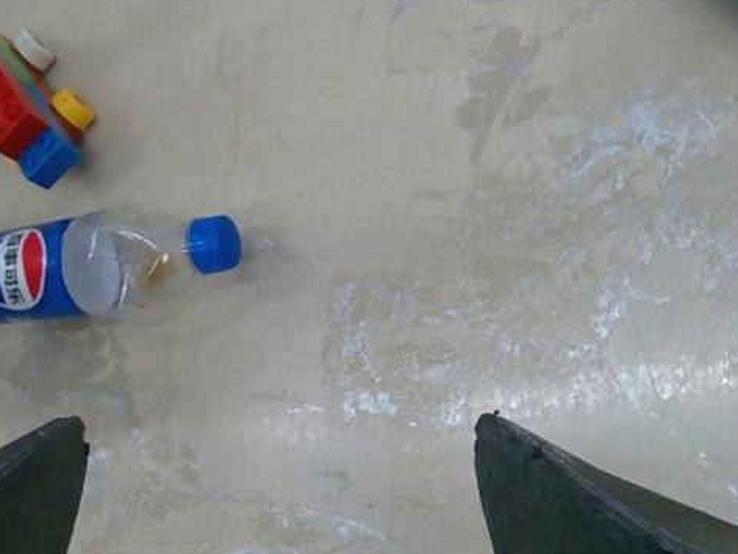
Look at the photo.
If the blue-labelled bottle at (91,265) were slid straight up to the top edge of the photo, would it still be in the left half?
yes

Which way would a fan aimed from the blue cap at (211,233) at the blue-labelled bottle at (91,265) push the air, right or left as seen by the camera?
left

